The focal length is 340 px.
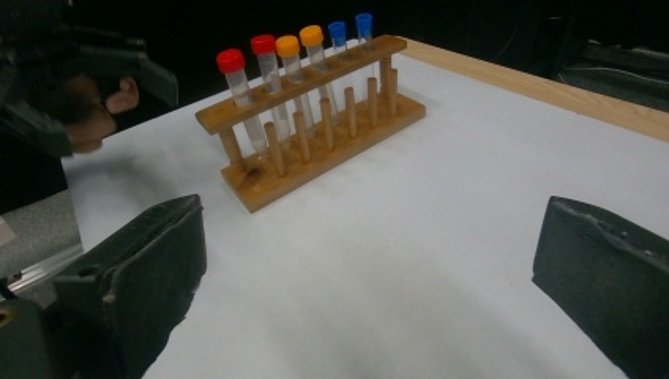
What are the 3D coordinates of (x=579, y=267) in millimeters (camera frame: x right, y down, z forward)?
(51, 16, 71)

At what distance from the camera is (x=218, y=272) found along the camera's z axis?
28.3 centimetres

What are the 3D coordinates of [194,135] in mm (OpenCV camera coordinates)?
(-182, -71, 449)

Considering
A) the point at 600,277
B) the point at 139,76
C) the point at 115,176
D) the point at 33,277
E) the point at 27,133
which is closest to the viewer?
the point at 600,277

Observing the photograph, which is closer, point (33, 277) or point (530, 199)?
point (530, 199)

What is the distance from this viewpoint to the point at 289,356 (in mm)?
226

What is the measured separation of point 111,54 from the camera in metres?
0.281

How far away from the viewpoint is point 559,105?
1.440 ft

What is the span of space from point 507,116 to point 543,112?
0.135 ft

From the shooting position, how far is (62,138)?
212mm

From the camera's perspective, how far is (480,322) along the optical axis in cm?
22.7

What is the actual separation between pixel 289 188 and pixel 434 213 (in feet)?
0.460

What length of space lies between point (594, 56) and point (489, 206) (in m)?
2.004

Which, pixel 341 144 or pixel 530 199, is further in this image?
pixel 341 144

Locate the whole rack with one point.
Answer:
(316,119)

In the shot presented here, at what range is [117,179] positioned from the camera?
39.9 centimetres

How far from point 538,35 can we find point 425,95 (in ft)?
4.376

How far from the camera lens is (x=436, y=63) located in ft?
1.859
